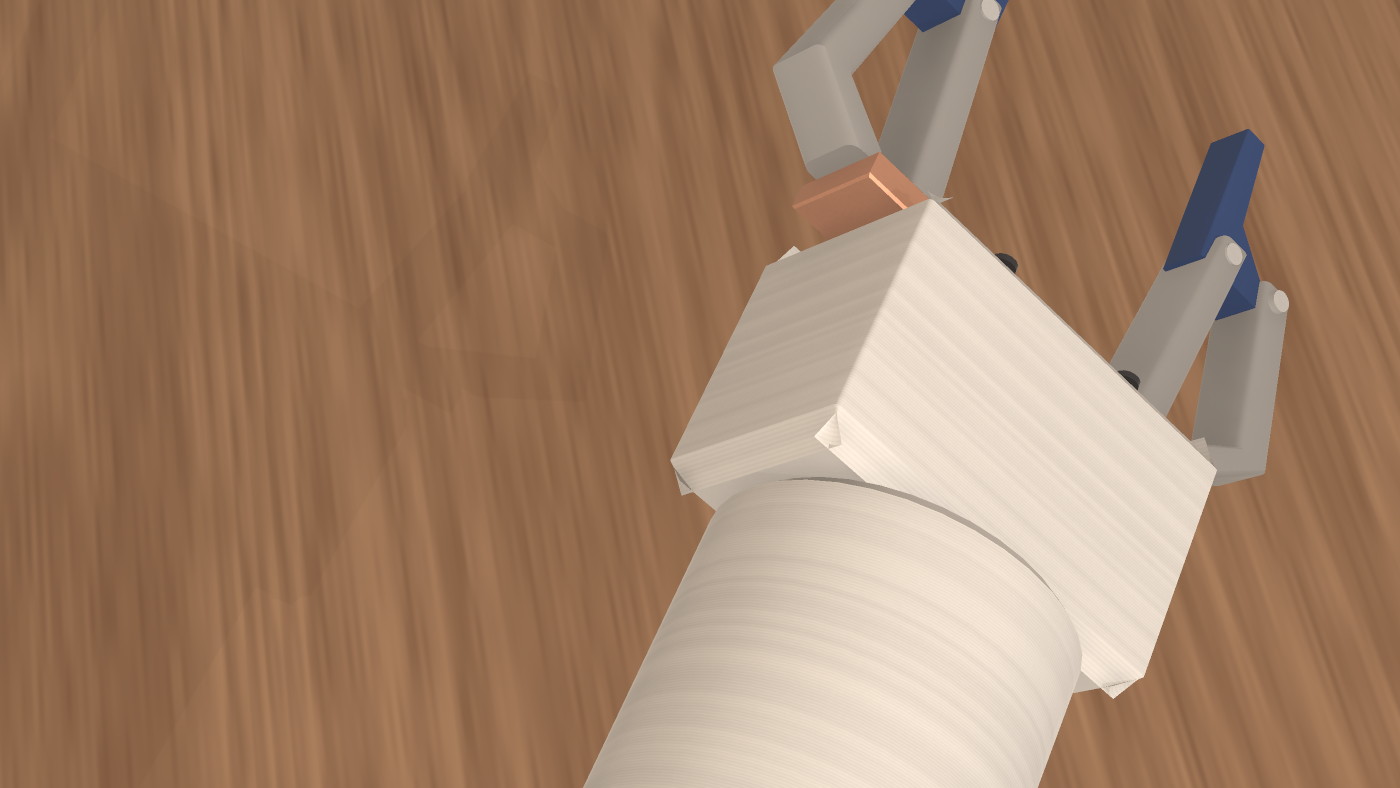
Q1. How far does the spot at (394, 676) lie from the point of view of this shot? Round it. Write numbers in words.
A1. Twenty-seven inches.

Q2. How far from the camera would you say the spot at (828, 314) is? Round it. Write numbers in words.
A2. Eighteen inches.

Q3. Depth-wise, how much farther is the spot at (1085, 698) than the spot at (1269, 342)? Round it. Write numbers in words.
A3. Six inches.

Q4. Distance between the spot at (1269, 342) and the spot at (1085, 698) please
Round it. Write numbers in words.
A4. Seven inches.

